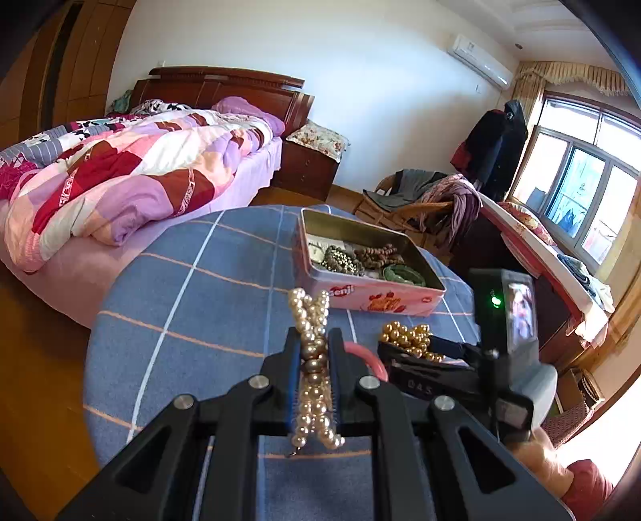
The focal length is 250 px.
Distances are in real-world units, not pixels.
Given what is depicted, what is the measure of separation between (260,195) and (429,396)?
6.433 feet

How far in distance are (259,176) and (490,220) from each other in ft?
5.009

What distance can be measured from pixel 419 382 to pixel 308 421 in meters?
0.100

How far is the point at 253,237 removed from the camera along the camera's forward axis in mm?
324

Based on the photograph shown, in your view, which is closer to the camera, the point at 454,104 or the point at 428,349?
the point at 428,349

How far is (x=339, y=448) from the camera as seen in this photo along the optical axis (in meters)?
0.151

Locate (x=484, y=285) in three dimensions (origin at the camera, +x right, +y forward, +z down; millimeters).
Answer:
(115, 135, 8)

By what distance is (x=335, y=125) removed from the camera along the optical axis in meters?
2.087

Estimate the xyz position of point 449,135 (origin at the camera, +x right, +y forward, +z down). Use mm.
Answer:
(1463, 2031, -1480)

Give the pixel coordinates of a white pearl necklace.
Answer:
[313,321]

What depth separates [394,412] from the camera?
0.060 metres

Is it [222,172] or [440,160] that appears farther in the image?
[440,160]

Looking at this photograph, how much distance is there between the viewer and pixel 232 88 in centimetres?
172.5

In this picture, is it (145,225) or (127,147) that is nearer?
(145,225)

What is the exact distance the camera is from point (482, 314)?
13.4cm

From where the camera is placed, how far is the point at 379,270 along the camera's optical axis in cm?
36.7

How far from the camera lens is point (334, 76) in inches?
70.47

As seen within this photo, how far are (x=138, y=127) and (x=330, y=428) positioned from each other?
1.186 m
